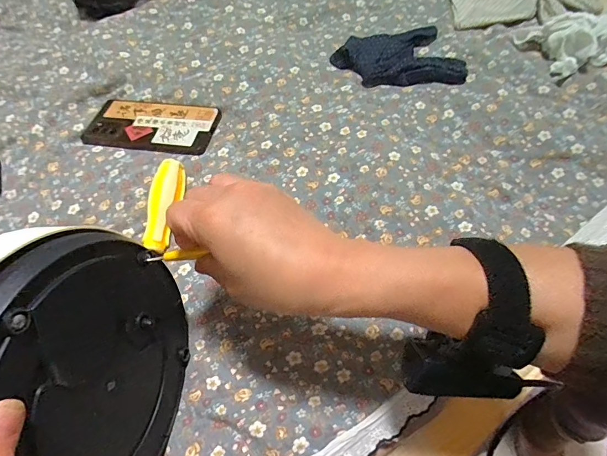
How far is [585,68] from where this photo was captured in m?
0.443

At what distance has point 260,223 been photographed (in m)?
0.219

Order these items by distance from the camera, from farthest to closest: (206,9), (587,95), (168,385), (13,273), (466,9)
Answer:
(206,9) → (466,9) → (587,95) → (168,385) → (13,273)

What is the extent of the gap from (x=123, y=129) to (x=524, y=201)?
0.476 metres

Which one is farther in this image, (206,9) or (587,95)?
(206,9)

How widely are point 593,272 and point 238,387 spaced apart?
263mm

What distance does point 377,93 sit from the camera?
0.462 metres

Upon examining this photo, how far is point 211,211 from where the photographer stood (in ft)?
0.720

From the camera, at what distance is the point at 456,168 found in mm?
408

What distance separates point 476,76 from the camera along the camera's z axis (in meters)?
0.462

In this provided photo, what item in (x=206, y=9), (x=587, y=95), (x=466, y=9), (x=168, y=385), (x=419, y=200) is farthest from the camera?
(x=206, y=9)

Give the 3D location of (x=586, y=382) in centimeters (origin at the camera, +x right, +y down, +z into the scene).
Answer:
(15.3, 8.3, 20.0)

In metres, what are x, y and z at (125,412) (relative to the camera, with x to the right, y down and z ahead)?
(-0.125, 0.130, 0.263)

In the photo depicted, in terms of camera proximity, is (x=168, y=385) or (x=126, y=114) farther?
(x=126, y=114)

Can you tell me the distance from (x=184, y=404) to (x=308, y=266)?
20.2cm

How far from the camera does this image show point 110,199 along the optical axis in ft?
1.360

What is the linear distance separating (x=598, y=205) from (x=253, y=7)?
53.7cm

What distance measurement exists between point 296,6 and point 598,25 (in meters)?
0.391

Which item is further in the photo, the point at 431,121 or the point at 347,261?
the point at 431,121

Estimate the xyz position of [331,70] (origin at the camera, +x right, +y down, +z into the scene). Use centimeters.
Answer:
(3.7, -20.7, 49.0)

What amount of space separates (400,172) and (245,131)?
7.34 inches

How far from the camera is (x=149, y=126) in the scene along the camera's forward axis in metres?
0.465

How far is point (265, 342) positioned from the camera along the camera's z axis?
327 millimetres
